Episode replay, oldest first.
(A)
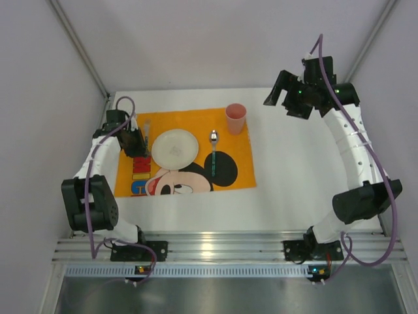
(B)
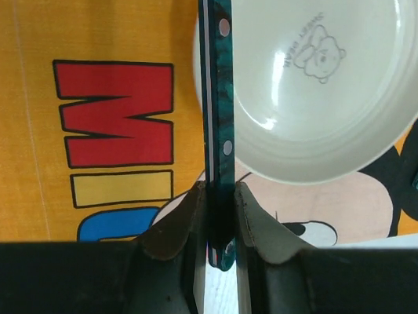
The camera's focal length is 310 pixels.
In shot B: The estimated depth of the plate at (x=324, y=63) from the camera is 0.228 m.
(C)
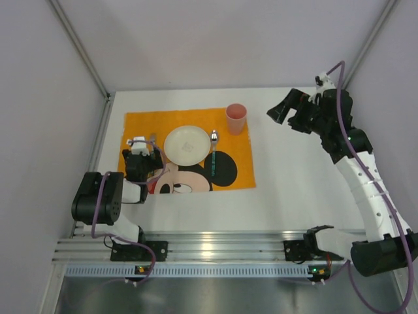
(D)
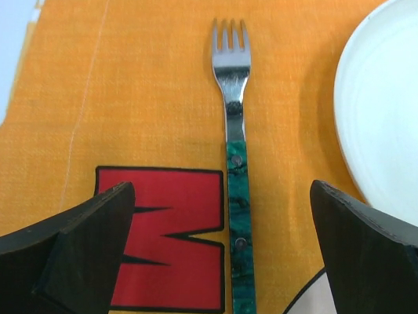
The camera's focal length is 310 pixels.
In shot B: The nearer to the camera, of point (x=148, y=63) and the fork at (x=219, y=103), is the fork at (x=219, y=103).
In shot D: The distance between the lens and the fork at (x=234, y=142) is 0.182 m.
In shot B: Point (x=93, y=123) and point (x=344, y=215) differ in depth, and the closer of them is point (x=93, y=123).
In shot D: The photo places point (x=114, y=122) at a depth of 0.194 m.
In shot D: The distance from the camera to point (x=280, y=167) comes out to 0.180 m.
